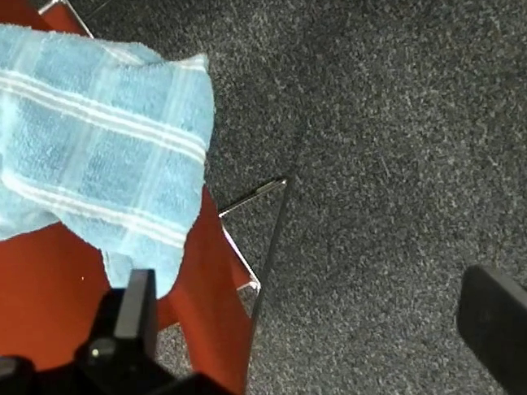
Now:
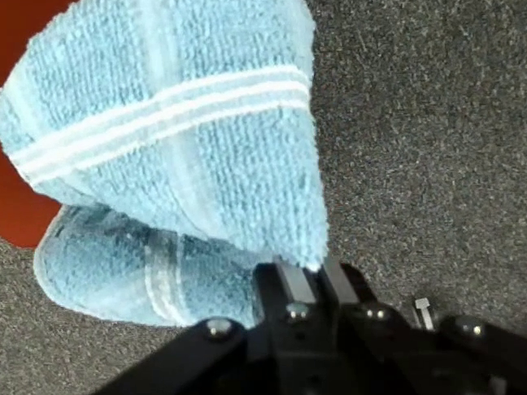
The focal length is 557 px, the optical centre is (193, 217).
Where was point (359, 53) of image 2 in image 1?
[382, 178]
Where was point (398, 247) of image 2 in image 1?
[428, 366]
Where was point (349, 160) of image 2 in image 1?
[374, 278]
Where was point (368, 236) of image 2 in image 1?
[395, 354]
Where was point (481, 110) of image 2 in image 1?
[514, 238]
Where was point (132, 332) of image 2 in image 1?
out of view
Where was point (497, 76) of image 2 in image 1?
out of view
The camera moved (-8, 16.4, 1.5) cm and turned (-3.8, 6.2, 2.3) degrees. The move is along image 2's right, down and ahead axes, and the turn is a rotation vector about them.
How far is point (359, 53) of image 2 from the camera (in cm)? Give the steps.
Same point in image 1: (382, 178)
Lens distortion: small
With the camera's turn undone = (382, 178) rotated by (3.8, -6.2, -2.3) degrees = (316, 136)
Shift in y = 136 - 53 = 83 px
Pixels from centre = 136 - 217 = -81 px
Depth = (focal length * move down - pixels from centre * move ahead) / shift = (557 * 16.4 - (-81) * 1.5) / 83 = (9134.8 - (-121.5)) / 83 = 9256.3 / 83 = 111.5 cm
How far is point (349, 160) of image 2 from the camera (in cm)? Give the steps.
Same point in image 1: (374, 278)
Lens distortion: small
With the camera's turn undone = (374, 278) rotated by (3.8, -6.2, -2.3) degrees = (310, 234)
Shift in y = 234 - 160 = 74 px
Pixels from centre = 234 - 217 = 17 px
Depth = (focal length * move down - pixels from centre * move ahead) / shift = (557 * 16.4 - 17 * 1.5) / 74 = (9134.8 - 25.5) / 74 = 9109.3 / 74 = 123.1 cm
